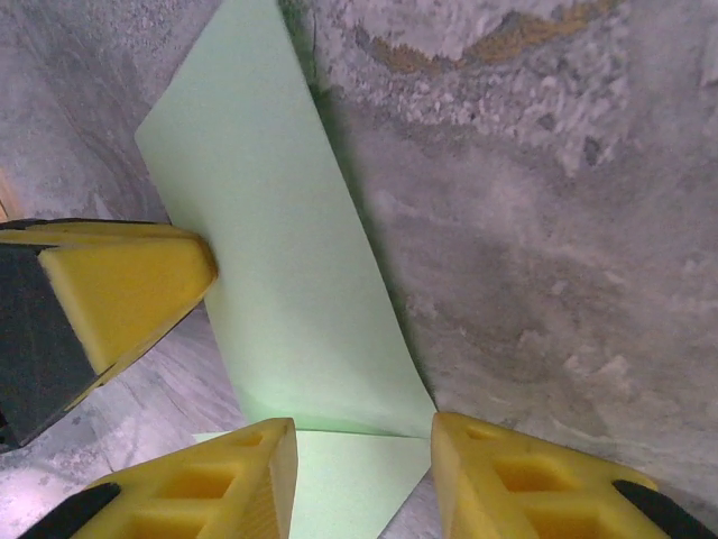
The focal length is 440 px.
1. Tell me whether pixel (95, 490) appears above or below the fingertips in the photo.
In the photo, pixel (95, 490) is below the fingertips.
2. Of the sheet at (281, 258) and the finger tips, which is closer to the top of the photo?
The sheet at (281, 258) is nearer the top of the photo than the finger tips.
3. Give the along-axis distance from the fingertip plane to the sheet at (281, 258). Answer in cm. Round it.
The sheet at (281, 258) is 3 cm ahead.
